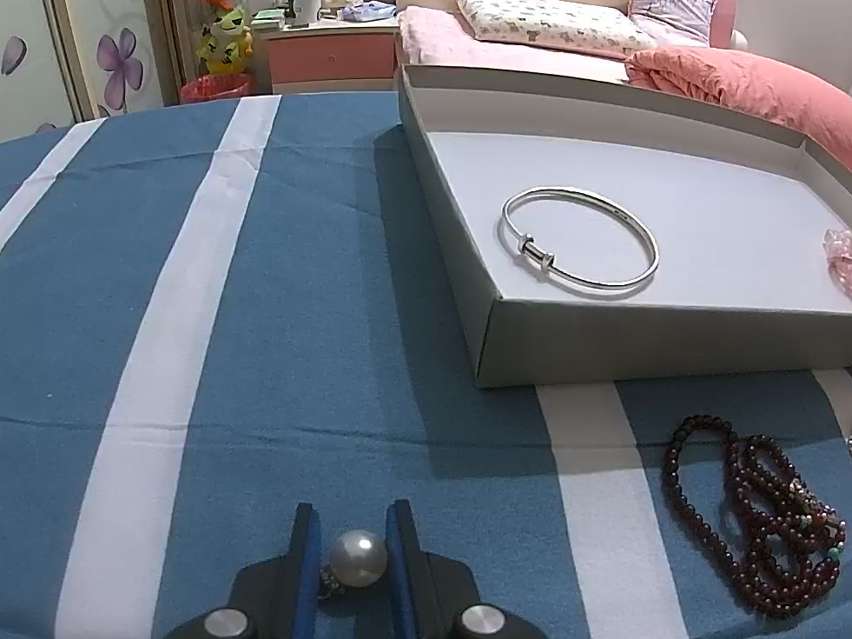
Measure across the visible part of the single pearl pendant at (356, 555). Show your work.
Real size ≈ 1.3 cm
Endpoints: (356, 530), (356, 589)
Apparent size = 589 − 530 = 59 px
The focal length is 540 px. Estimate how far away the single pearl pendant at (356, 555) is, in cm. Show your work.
Distance from the camera = focal length × real size / apparent size = 540 × 1.3 / 59 = 11.9 cm
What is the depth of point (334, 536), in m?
0.13
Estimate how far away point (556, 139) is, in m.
0.26
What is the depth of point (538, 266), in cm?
18.8
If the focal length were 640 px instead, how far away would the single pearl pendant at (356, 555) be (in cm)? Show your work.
Distance from the camera = focal length × real size / apparent size = 640 × 1.3 / 59 = 14.1 cm
